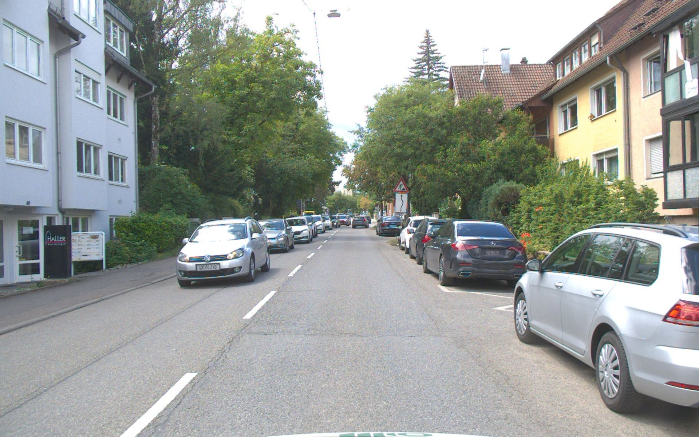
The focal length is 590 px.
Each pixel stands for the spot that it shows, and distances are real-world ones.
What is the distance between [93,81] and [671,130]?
20.1 meters

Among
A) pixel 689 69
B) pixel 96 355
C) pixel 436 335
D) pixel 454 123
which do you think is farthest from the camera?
pixel 454 123

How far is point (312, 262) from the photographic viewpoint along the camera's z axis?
742 inches

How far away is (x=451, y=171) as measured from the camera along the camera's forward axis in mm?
27190

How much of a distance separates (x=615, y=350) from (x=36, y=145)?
18.7m

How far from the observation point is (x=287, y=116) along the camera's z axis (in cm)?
4398

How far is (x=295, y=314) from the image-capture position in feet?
29.7

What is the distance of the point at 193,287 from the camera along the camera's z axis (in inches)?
539

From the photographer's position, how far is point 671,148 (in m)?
17.9

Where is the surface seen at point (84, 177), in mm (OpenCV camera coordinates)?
(-9689, -1265, 21053)

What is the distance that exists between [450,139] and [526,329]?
21.5m

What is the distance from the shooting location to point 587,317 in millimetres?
5378

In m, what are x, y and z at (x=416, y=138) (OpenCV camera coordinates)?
(2.94, -3.51, 28.18)

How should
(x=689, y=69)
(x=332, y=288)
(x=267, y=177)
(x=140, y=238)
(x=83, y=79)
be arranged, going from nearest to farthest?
(x=332, y=288)
(x=689, y=69)
(x=83, y=79)
(x=140, y=238)
(x=267, y=177)

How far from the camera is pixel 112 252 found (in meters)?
20.1

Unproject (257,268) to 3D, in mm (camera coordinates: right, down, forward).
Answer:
(-2379, 1232, 14264)

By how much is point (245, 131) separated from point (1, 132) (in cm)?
2184

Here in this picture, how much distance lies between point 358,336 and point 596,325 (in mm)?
3254

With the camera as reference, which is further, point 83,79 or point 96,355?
point 83,79

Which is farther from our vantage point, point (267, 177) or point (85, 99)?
point (267, 177)

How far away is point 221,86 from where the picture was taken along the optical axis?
41189mm

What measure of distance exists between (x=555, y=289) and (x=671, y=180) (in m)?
13.8
